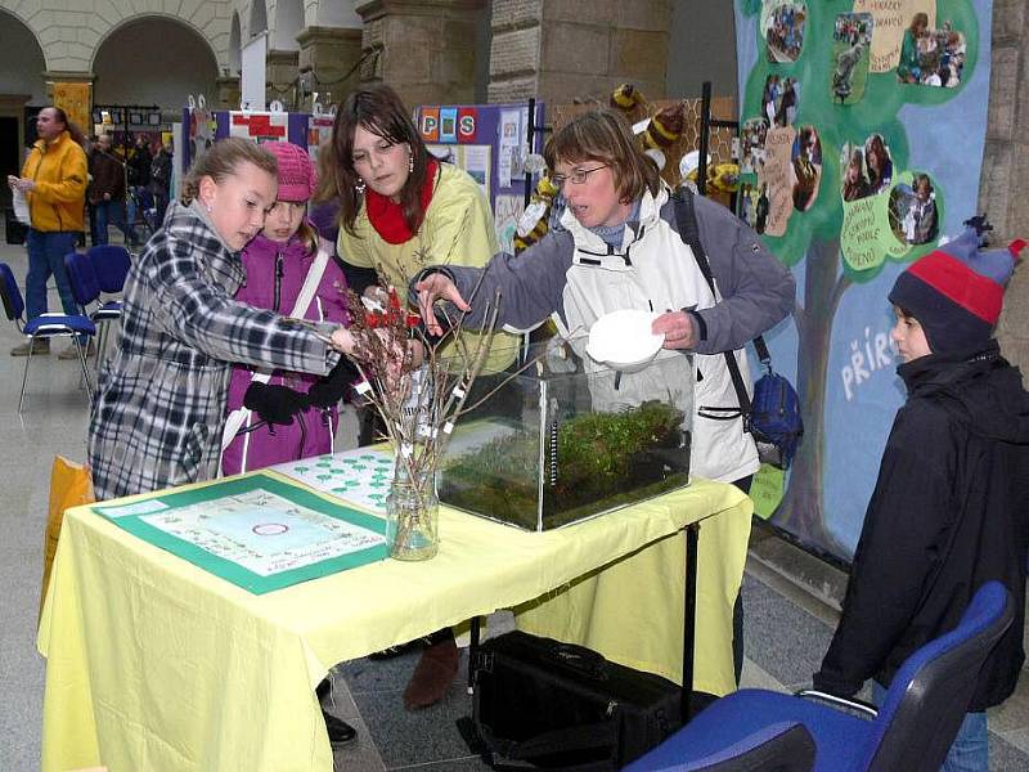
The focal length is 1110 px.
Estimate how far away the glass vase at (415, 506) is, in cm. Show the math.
Endpoints: (408, 464), (408, 562)
Real size ≈ 17.0 cm
Apparent size = 562 − 464 = 98 px
Distance = focal length × real size ÷ apparent size = 1110 × 17.0 ÷ 98 = 192.6 cm
